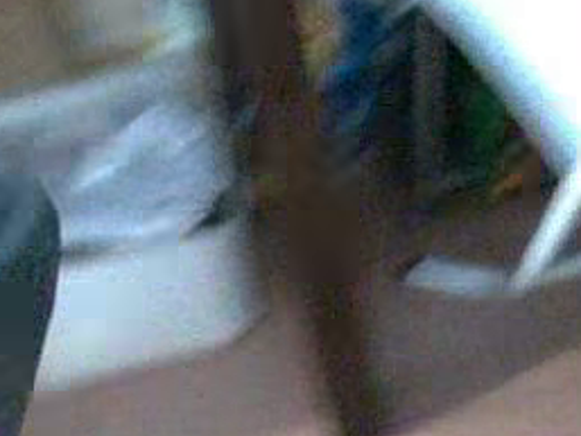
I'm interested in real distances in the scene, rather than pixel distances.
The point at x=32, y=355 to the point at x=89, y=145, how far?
About 1.017 m
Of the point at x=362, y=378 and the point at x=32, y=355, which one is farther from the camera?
The point at x=362, y=378
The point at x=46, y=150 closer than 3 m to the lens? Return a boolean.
True
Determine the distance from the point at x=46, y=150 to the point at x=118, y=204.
About 0.156 m
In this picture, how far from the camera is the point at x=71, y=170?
About 1.052 m
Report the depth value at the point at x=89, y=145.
About 1.084 m
